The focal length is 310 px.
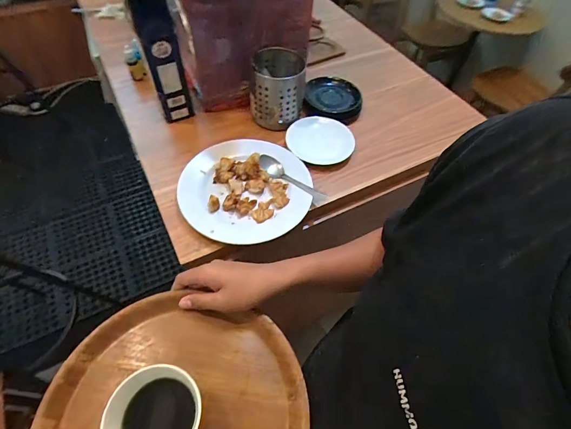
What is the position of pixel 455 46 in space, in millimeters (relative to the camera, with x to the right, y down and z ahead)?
(1131, -1117, 2088)

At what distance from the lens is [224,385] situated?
0.389 meters

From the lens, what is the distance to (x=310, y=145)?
70.2cm

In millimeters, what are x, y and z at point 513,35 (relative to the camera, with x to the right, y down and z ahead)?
(1190, -931, 1635)

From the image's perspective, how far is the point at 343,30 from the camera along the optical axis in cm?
93.1

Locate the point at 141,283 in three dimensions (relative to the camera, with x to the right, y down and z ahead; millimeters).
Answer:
(-695, 331, 1520)

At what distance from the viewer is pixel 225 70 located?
2.431 feet

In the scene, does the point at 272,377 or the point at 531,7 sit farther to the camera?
the point at 531,7

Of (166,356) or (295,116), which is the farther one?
(295,116)

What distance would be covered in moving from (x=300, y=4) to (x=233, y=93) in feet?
0.757

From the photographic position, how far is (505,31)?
62.13 inches

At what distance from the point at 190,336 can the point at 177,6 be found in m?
0.613

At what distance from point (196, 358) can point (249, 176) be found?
1.107 feet

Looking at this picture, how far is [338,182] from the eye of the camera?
64.1 cm

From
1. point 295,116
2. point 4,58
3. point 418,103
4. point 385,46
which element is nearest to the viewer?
point 295,116

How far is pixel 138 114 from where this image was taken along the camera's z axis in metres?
0.725

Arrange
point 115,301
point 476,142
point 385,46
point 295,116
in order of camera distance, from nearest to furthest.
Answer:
point 476,142 → point 295,116 → point 385,46 → point 115,301

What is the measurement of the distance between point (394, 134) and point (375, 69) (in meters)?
0.255

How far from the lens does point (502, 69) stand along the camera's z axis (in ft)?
5.863

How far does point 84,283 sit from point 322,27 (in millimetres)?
1464

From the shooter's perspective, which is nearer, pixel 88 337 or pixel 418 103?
pixel 88 337

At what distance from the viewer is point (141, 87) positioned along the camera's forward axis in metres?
0.801

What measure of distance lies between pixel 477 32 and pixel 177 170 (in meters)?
1.674
